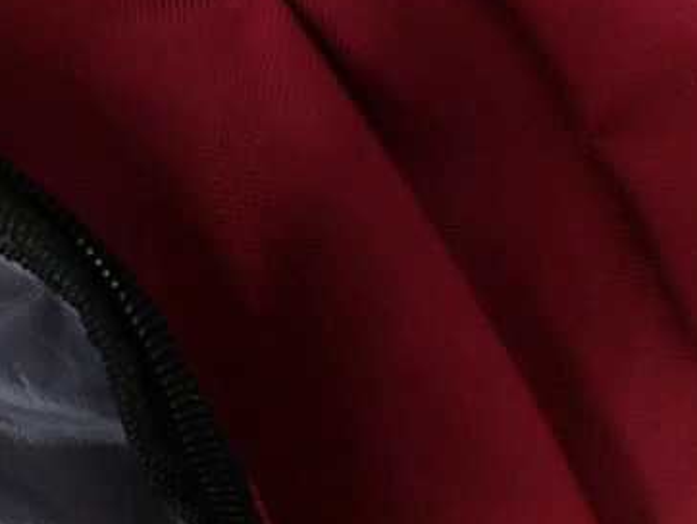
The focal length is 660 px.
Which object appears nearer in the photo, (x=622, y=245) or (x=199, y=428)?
(x=199, y=428)

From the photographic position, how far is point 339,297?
0.107 m

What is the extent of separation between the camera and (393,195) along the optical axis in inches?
4.38

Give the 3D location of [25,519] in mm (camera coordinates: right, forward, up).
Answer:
(-56, 101, -46)

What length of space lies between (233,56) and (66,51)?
0.029 meters

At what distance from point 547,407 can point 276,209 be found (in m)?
0.062

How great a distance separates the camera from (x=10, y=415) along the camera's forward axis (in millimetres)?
101

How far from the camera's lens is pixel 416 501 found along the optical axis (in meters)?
0.107

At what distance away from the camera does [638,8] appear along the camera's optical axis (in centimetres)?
11.1

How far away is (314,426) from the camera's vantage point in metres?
0.107

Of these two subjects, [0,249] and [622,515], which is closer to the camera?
[0,249]

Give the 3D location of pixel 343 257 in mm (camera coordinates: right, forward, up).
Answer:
(-1, 108, 1)

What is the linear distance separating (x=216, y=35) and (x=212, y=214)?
0.030m

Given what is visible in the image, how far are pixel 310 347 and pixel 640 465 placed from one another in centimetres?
7.1

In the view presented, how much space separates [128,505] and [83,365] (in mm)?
26

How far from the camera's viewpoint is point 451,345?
11.1 cm

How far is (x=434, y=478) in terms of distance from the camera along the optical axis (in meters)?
0.108

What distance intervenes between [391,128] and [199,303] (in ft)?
0.150

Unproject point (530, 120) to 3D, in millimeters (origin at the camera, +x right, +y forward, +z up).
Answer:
(34, 119, 26)

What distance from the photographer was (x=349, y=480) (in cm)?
10.7
